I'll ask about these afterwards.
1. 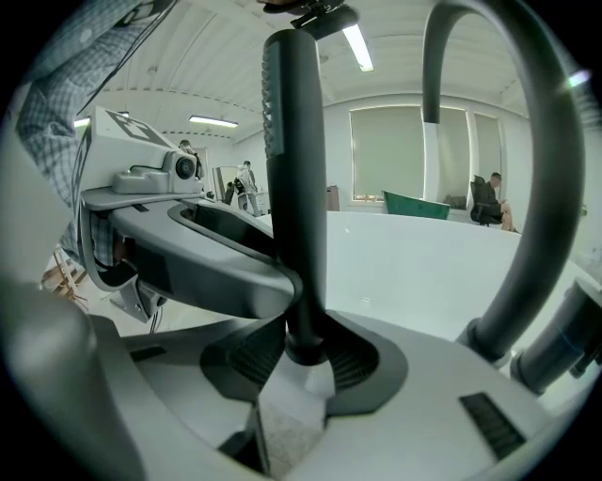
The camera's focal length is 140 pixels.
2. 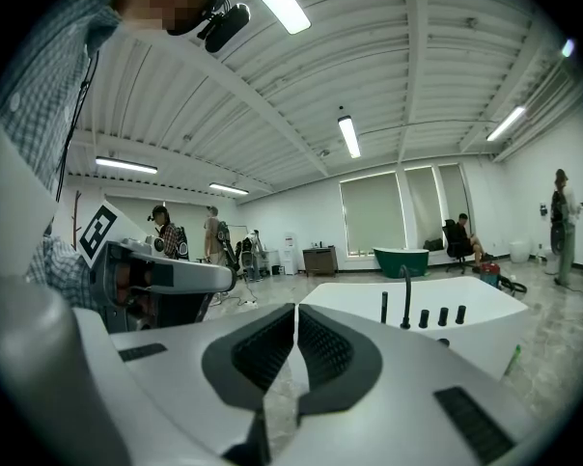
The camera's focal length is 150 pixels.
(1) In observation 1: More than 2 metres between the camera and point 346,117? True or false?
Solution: True.
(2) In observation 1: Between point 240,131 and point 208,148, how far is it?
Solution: 1.23 metres.
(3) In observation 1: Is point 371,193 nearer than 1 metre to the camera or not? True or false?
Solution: False.
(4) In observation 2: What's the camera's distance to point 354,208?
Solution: 3.86 metres.
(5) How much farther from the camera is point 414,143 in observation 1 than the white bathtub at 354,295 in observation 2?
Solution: 1.06 metres.
